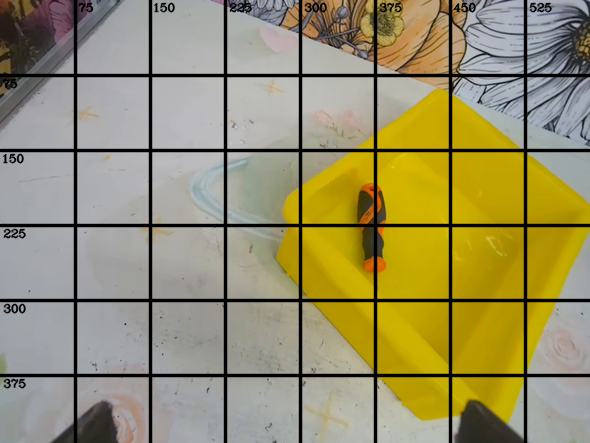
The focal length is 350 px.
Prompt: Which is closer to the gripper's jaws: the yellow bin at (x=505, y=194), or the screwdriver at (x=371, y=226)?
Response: Pretty sure it's the screwdriver.

